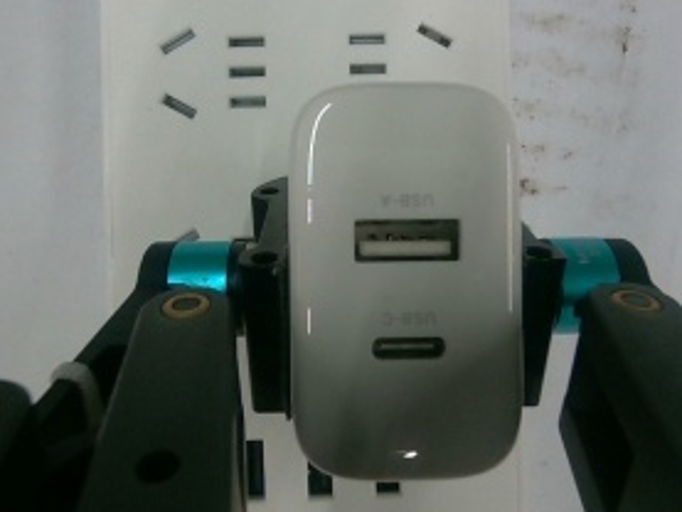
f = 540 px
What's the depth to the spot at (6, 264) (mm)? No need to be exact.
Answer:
It's roughly 138 mm from the lens.
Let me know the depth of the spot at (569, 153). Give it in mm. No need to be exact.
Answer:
About 141 mm.
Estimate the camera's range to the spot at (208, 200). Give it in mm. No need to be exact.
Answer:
Roughly 110 mm from the viewpoint.
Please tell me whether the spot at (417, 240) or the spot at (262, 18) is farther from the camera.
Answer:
The more distant is the spot at (262, 18).
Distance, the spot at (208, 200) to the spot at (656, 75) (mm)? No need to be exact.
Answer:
Straight line: 122 mm.
